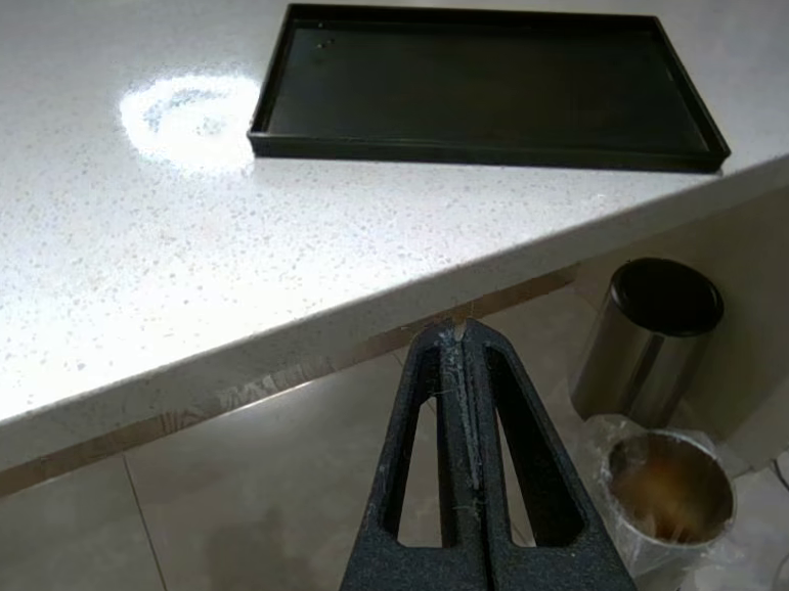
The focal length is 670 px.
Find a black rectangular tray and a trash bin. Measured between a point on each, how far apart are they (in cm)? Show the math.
Black rectangular tray: pixel (398, 83), depth ≈ 57.1 cm
Trash bin: pixel (662, 310), depth ≈ 125.0 cm
Difference in the image plane ≈ 50.4 cm
Depth difference = 125.0 − 57.1 = 67.9 cm
Total distance = √(difference in the image plane² + depth difference²) = √(50.4² + 67.9²) = 84.6 cm
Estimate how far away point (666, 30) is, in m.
0.677
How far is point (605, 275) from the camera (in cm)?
156.1
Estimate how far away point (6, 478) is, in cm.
126.7
